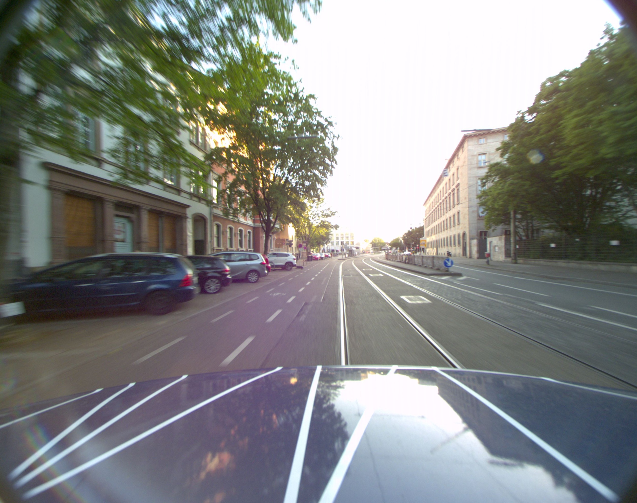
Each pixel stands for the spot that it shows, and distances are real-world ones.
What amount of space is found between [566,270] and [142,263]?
78.5 ft

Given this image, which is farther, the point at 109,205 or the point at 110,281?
the point at 109,205

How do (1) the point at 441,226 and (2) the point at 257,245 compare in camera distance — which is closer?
(2) the point at 257,245

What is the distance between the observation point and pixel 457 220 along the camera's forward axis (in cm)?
4321

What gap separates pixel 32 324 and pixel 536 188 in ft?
93.5

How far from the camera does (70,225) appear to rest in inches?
357

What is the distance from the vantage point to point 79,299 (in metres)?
4.96

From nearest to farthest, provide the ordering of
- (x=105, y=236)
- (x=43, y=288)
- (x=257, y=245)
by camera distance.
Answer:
1. (x=43, y=288)
2. (x=105, y=236)
3. (x=257, y=245)

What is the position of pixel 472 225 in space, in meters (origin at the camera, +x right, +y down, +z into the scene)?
(24.78, -4.63, 36.29)

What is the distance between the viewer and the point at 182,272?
19.6 ft

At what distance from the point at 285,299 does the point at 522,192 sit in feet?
59.2

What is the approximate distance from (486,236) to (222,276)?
134ft

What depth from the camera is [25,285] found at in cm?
467

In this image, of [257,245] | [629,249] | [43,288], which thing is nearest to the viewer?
[43,288]

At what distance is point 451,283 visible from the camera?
11.2m

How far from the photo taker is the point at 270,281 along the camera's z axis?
43.5 feet

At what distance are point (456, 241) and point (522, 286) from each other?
38524 mm

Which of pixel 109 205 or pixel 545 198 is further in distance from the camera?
pixel 545 198

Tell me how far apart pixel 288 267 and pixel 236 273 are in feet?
27.9

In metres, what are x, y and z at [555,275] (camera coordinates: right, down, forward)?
(14.81, 1.33, 14.05)

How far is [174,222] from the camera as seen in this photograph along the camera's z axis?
14.7 m

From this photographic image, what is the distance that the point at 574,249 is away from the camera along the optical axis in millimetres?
16685

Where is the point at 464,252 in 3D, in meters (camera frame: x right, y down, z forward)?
(25.82, -0.34, 39.83)
